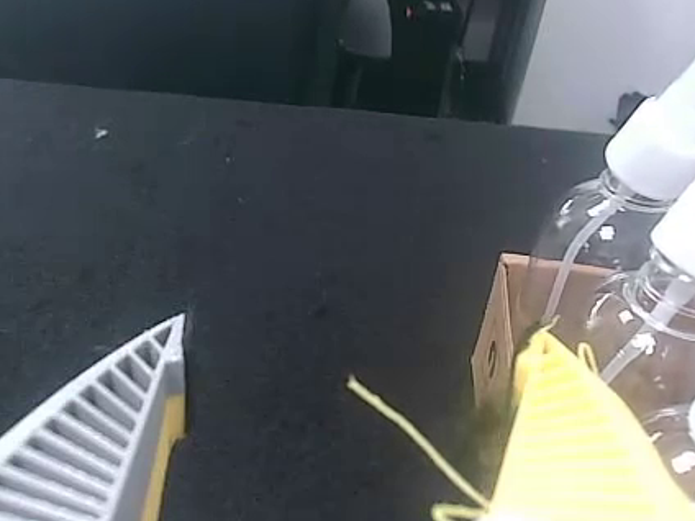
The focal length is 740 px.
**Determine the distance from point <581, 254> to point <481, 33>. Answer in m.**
1.597m.

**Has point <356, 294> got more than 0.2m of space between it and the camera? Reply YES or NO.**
YES.

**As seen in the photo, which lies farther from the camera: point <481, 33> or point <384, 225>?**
Point <481, 33>.

